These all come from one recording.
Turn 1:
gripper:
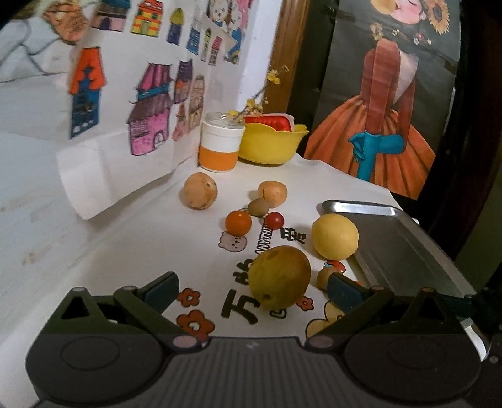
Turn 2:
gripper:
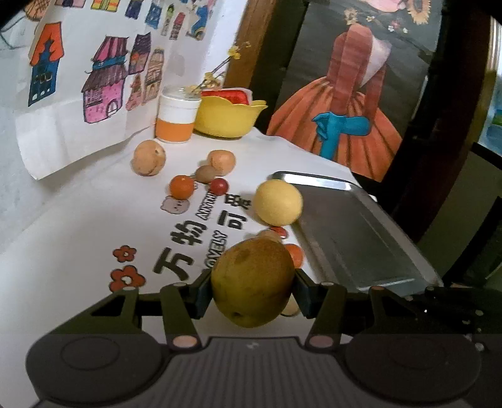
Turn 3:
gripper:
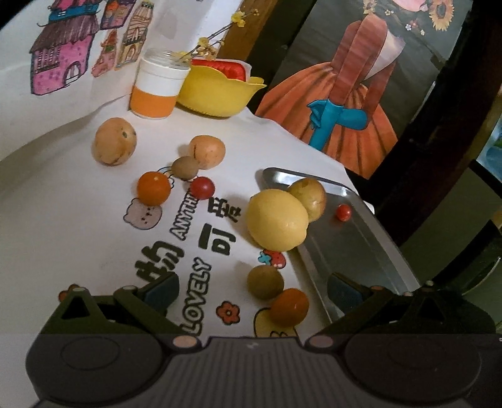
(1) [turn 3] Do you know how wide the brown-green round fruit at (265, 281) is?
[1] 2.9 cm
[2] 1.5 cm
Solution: [1]
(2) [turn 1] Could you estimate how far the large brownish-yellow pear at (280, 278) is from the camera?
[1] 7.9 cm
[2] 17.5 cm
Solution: [2]
